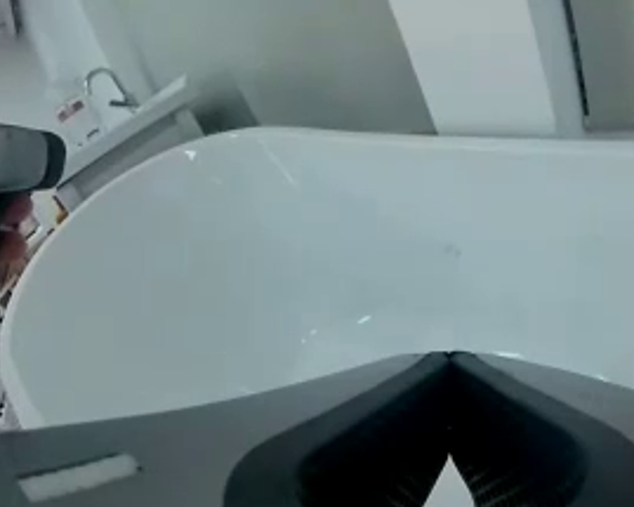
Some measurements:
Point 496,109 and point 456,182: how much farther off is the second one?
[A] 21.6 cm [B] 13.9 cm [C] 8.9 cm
C
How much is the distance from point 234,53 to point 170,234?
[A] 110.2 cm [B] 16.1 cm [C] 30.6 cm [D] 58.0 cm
D
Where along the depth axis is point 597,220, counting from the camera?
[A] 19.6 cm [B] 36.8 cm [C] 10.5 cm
B
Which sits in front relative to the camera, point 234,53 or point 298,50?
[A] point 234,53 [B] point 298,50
B
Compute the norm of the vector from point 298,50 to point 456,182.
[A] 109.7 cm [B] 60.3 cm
B
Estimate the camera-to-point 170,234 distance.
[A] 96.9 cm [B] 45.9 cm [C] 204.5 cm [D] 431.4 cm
A
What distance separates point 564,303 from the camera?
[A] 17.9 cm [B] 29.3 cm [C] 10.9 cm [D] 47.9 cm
D
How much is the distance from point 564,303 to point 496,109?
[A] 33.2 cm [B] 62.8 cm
A
